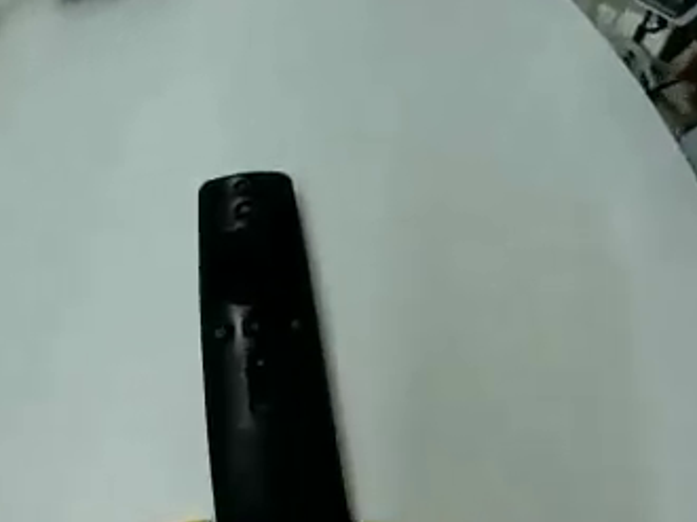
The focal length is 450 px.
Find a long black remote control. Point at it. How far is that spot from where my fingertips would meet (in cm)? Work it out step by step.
Where the fingertips would meet: at (285, 475), depth ≈ 12.4 cm
Long black remote control: at (281, 508), depth ≈ 10.7 cm
Forward = object depth − fingertip depth = 10.7 − 12.4 = -1.7 cm
Right of the fingertips ≈ -0.1 cm
Down from the fingertips ≈ 0.2 cm
Straight-line distance = √(forward² + right² + down²) = √((-1.7)² + (-0.1)² + 0.2²) = 1.7 cm
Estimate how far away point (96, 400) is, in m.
0.147
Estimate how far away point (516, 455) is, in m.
0.135
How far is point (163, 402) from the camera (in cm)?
14.7
